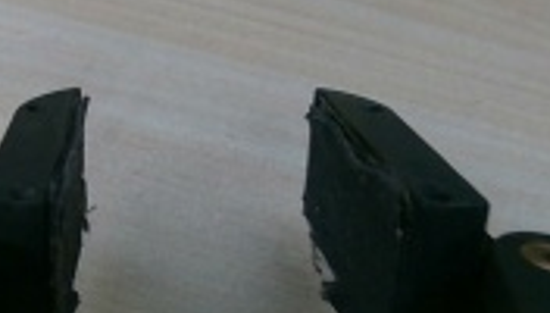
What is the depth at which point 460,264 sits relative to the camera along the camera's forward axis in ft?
0.239

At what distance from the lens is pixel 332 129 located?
0.086 meters

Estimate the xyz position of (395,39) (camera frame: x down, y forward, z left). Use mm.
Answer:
(-24, 144, -24)

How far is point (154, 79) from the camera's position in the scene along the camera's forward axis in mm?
135

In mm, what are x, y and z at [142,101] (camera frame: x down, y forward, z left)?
(-11, 132, 26)

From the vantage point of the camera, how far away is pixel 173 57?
5.41 inches

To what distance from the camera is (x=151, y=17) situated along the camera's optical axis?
142 millimetres

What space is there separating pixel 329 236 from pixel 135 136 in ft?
0.176

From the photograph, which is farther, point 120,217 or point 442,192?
point 120,217

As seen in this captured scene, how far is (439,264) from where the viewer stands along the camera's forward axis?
72 millimetres

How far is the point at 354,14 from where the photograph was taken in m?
0.146

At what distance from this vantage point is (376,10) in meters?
0.147

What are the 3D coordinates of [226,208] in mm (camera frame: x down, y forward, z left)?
(9, 124, 9)

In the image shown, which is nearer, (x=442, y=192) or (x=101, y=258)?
(x=442, y=192)

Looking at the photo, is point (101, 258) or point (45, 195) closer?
point (45, 195)

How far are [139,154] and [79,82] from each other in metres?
0.021

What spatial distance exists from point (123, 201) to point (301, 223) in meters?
0.032

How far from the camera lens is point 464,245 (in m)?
0.072

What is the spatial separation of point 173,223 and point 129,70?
34 millimetres

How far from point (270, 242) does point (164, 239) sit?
1.8 centimetres

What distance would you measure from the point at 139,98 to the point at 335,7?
4.6cm
